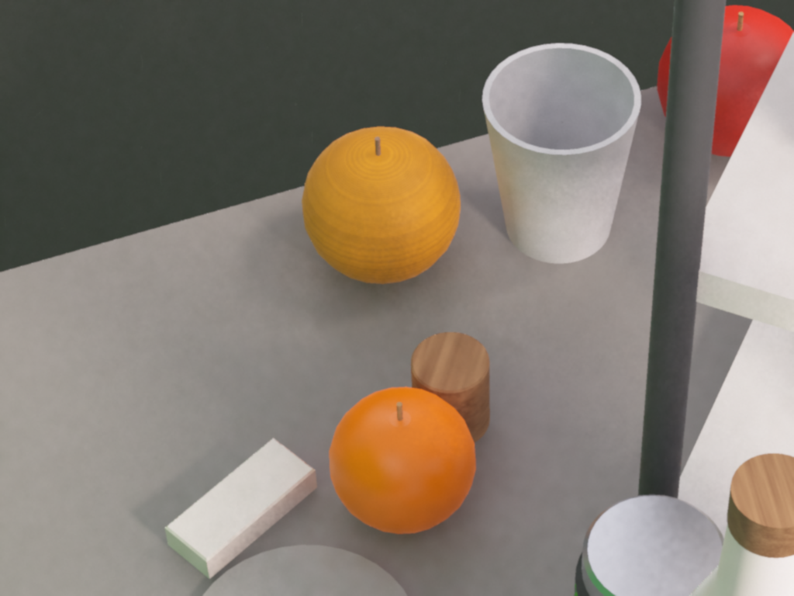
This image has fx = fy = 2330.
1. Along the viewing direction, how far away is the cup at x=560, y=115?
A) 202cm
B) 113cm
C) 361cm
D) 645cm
B) 113cm
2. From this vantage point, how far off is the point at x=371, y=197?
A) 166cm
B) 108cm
B) 108cm
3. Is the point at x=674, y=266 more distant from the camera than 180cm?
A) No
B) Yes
A) No
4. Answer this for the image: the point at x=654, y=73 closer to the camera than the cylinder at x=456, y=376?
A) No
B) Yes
A) No
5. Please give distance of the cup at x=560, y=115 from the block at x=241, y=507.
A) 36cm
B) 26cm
B) 26cm
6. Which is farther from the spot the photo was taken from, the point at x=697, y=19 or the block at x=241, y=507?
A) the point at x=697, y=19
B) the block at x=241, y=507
B) the block at x=241, y=507
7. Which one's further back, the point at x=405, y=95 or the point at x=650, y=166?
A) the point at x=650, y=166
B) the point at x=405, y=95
B) the point at x=405, y=95
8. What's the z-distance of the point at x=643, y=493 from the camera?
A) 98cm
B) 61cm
A) 98cm
